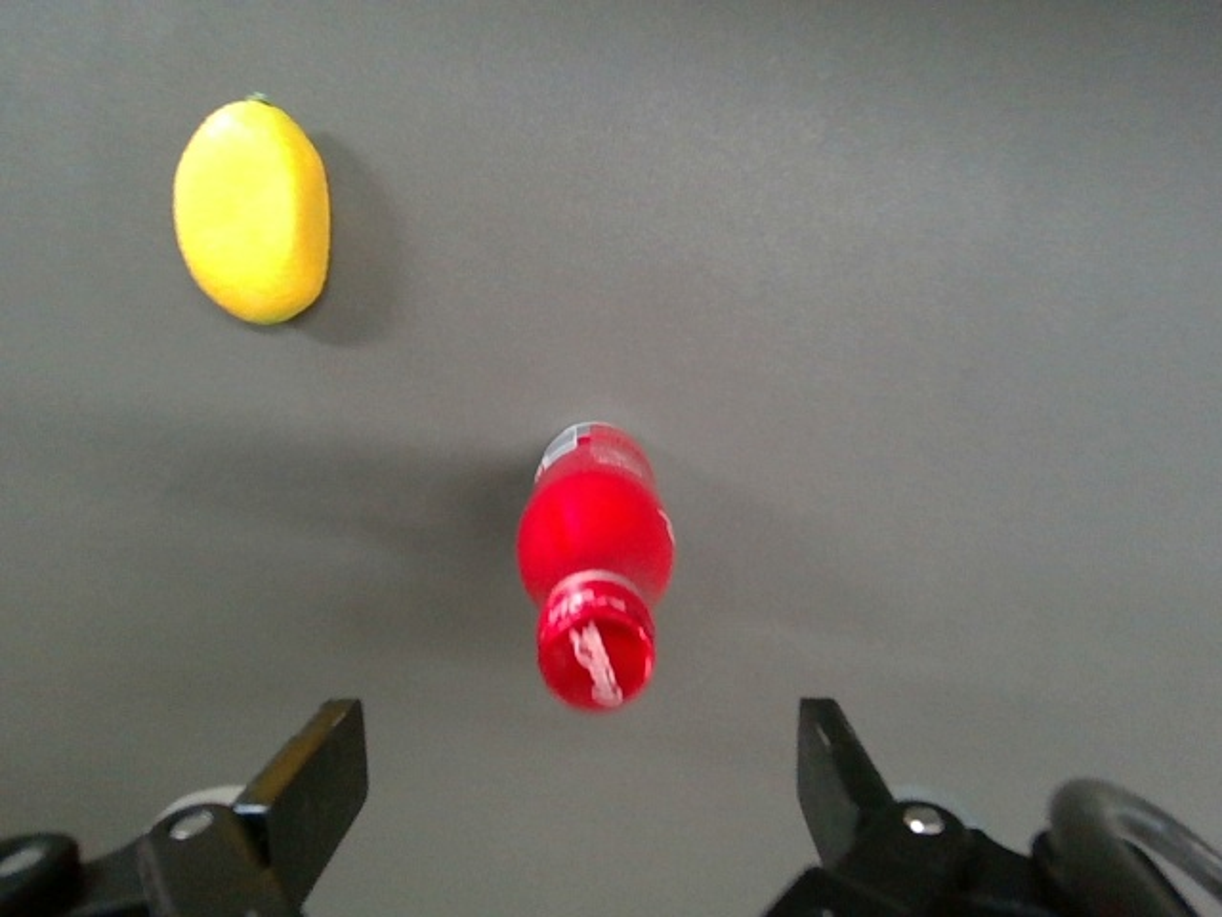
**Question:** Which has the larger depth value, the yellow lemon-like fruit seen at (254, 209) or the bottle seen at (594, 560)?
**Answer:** yellow lemon-like fruit

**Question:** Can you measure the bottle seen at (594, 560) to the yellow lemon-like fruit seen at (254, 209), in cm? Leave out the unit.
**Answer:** 18.9

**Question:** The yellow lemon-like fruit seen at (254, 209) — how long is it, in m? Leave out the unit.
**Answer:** 0.084

